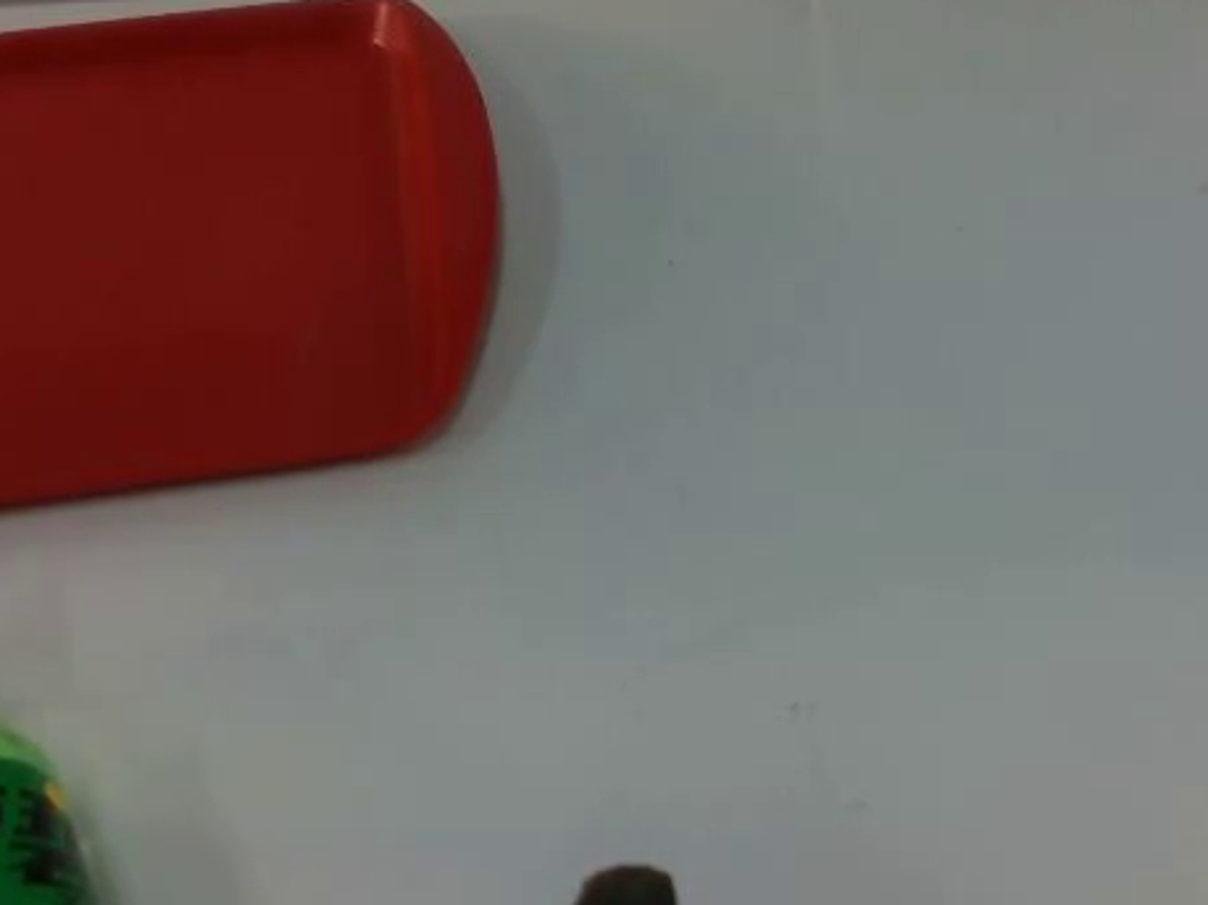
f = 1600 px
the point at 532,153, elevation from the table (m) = 0.000
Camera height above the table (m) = 0.389
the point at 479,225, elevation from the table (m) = 0.019
